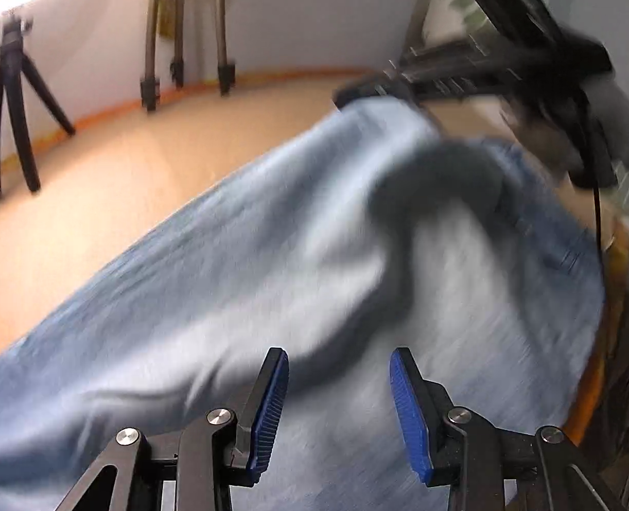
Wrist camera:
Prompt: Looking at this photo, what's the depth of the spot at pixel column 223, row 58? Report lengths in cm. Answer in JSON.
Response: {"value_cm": 35.8}

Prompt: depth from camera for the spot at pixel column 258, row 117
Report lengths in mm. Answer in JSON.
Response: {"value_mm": 357}

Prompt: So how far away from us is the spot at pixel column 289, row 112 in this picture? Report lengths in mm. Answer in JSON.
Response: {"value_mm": 373}

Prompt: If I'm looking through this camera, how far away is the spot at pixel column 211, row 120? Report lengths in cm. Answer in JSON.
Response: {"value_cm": 34.5}

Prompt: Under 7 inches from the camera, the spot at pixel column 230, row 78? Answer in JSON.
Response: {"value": false}

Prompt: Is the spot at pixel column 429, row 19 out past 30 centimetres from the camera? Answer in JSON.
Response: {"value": true}

